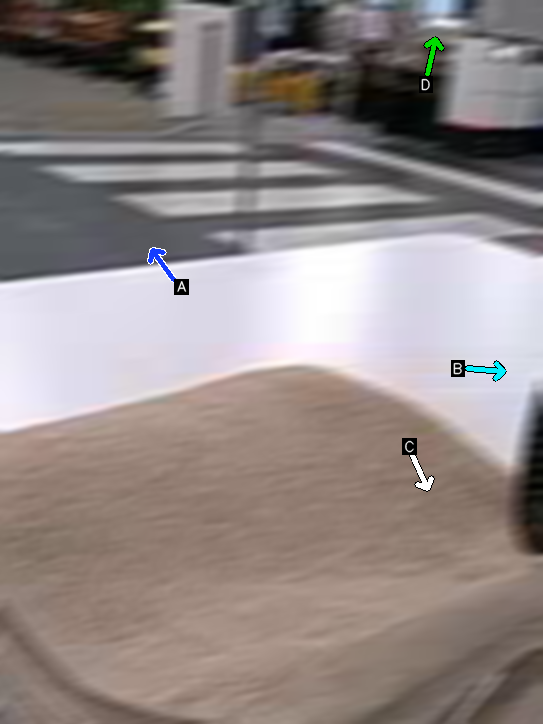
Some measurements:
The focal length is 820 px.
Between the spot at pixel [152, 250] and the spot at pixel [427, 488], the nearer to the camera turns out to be the spot at pixel [427, 488].
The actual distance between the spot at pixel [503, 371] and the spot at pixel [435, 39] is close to 8.15 meters.
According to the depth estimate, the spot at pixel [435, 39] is 8.02 meters from the camera.
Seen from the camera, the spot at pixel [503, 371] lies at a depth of 0.53 meters.
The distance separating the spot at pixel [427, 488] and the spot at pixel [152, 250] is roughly 3.76 meters.
